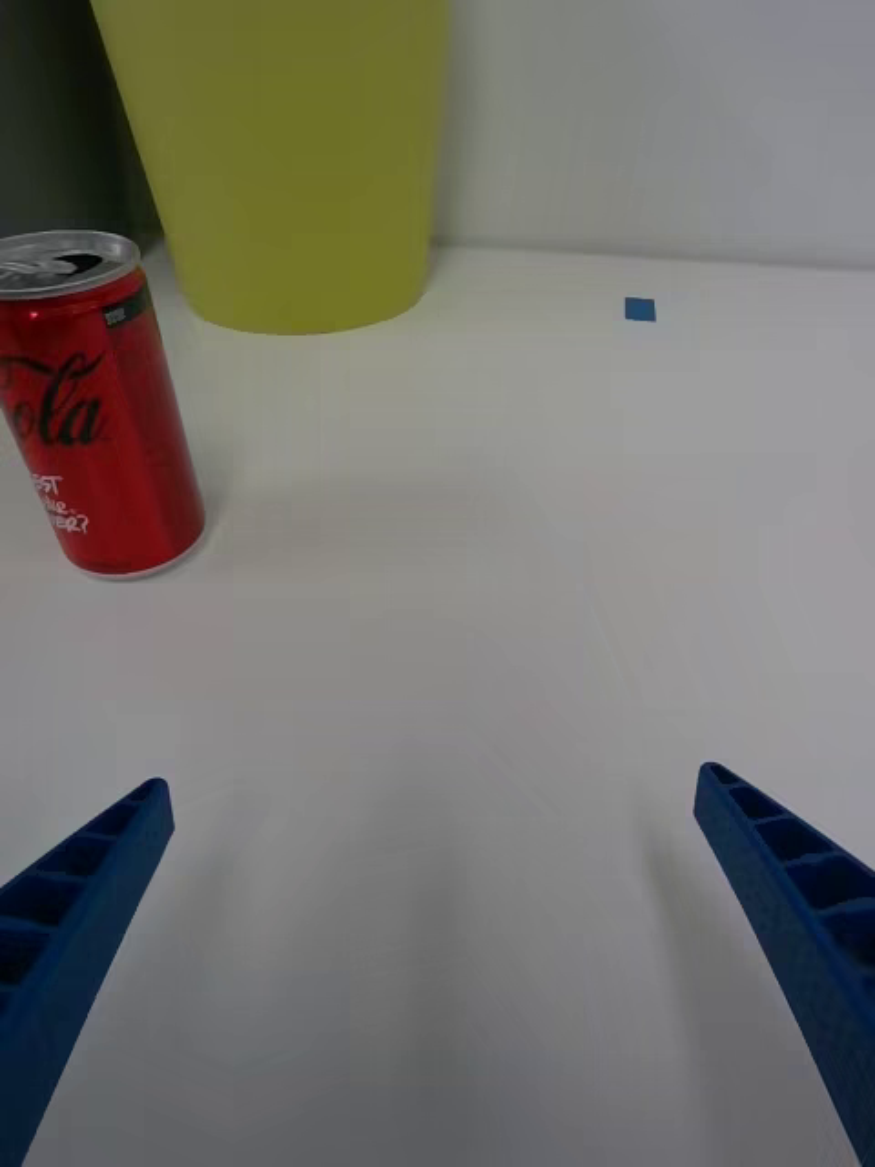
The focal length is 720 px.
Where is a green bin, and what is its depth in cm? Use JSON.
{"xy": [283, 155], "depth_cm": 35.0}
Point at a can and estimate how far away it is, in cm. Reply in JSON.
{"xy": [90, 411], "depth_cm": 21.0}
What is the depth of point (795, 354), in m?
0.408
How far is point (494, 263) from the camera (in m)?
0.515
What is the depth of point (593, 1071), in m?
0.146
